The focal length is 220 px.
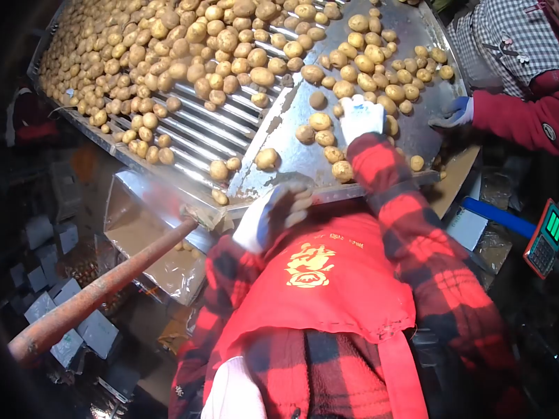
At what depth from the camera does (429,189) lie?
66.0 centimetres

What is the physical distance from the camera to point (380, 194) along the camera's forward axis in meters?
0.32

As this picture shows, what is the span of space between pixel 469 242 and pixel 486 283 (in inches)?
12.77

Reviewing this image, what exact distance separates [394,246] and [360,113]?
255mm

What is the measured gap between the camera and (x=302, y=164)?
49.4 centimetres

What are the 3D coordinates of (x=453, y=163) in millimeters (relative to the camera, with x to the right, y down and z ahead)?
(634, -169, 585)

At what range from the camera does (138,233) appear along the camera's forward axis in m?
0.83

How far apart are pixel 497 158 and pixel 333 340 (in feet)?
4.56

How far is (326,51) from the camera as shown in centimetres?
40.4

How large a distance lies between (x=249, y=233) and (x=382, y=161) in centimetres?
25.1

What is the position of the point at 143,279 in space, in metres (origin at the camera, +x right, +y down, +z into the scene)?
(-0.630, 0.318, 0.804)

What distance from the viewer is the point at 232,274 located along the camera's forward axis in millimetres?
344

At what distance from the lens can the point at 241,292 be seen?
0.34m

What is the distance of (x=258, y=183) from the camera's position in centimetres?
51.4

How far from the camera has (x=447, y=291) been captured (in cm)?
16.5

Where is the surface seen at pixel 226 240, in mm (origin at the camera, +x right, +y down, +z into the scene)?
(-93, 54, 370)
